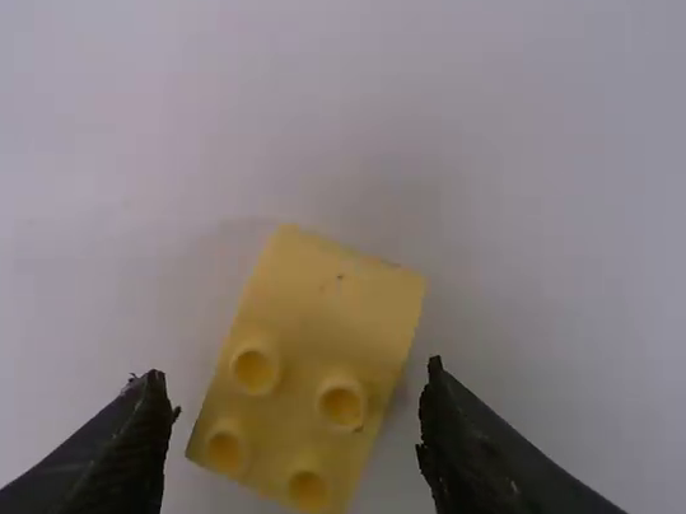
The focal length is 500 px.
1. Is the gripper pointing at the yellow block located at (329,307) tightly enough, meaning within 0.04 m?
Yes
